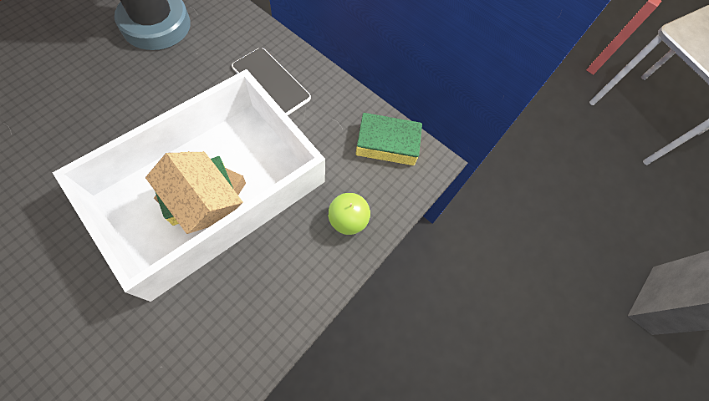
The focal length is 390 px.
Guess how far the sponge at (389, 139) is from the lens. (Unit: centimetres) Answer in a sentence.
I'd estimate 62.0 cm.

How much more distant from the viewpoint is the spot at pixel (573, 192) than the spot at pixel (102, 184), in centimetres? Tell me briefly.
116.2 cm farther.

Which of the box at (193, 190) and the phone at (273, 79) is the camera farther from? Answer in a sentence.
The phone is more distant.

